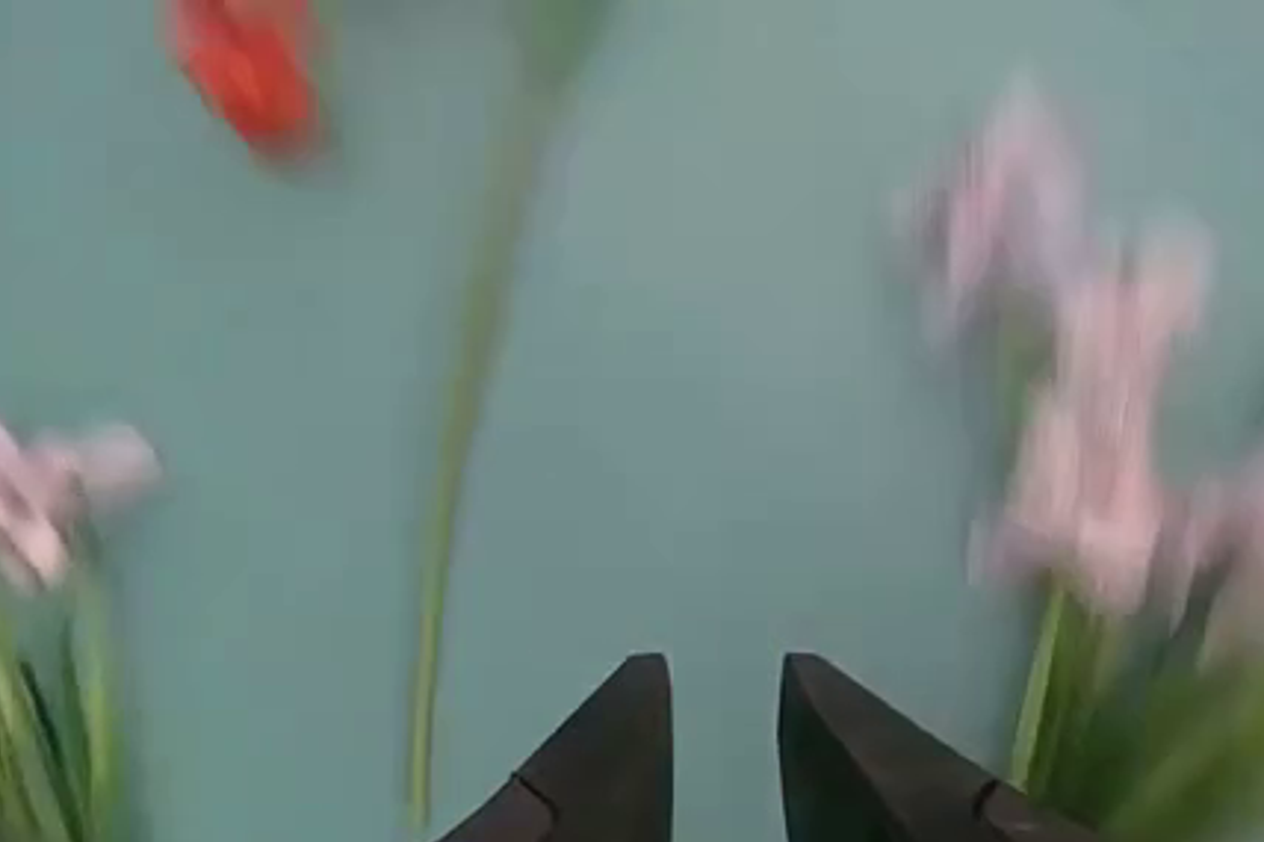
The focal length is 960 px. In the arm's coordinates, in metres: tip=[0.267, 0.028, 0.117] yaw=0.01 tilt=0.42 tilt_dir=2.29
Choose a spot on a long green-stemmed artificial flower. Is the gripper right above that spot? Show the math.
Long green-stemmed artificial flower: pixel (562, 45)
Where the gripper would land: (820, 593)
Error right in the image ≈ -0.062 m
Error up in the image ≈ 0.132 m
Image right, in the arm's axes = (cos(yaw), sin(yaw)) = (cos(0.01), sin(0.01)) = (1.000, 0.010)
Image up, in the arm's axes = (-sin(yaw), cos(yaw)) = (-0.010, 1.000)
Move = error right × image right + error up × image up = -0.062 × (1.000, 0.010) + 0.132 × (-0.010, 1.000) = (-0.063, 0.131) m
Target = tip + move = (0.267, 0.028) + (-0.063, 0.131) = (0.204, 0.159) m
Distance to move = √((-0.063)² + 0.131²) = 0.145 m
Lined up (within 0.02 m)? 0.145 ≥ 0.02, so no
